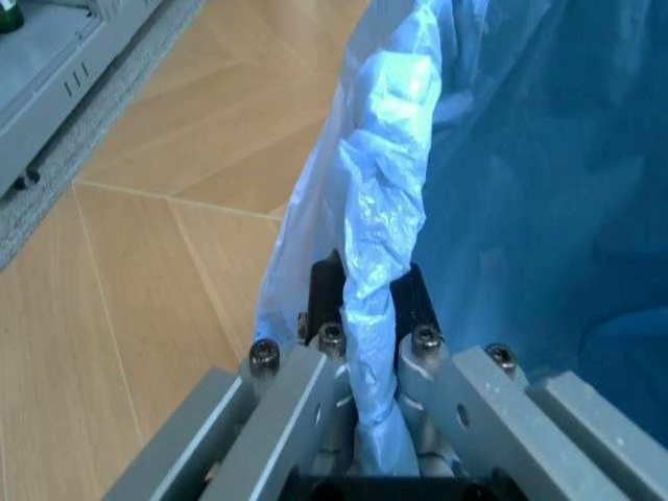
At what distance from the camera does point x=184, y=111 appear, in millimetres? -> 779 millimetres
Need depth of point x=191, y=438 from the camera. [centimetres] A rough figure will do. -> 7 centimetres
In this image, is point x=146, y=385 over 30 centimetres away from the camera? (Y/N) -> Y
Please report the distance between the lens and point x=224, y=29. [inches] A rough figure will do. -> 38 inches
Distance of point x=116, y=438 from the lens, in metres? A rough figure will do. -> 0.43 metres
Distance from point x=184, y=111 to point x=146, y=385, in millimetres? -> 505 millimetres
